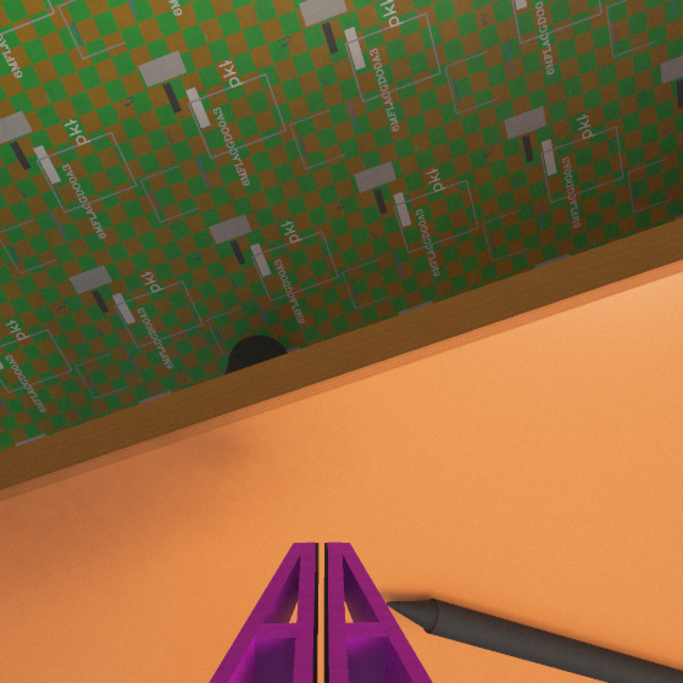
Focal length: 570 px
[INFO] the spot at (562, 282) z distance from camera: 14.0 cm
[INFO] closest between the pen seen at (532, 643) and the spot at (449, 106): The pen seen at (532, 643)
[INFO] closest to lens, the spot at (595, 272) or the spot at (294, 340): The spot at (595, 272)
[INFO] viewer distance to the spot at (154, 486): 14.1 cm
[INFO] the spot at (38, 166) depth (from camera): 72.0 cm
